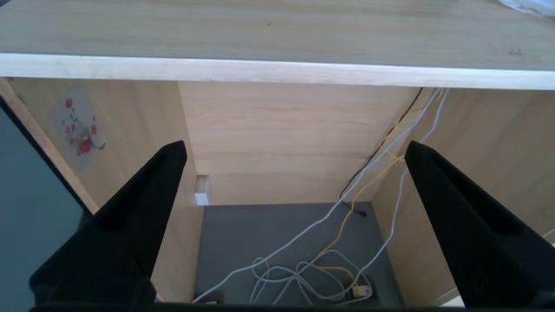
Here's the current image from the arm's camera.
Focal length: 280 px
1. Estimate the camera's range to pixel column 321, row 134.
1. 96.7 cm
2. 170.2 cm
1. 96.7 cm
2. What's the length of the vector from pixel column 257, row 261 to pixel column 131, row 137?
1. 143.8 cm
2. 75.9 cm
2. 75.9 cm
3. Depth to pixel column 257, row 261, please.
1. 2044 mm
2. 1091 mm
2. 1091 mm
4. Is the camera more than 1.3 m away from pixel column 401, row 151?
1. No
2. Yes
1. No
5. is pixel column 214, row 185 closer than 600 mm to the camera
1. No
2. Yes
1. No
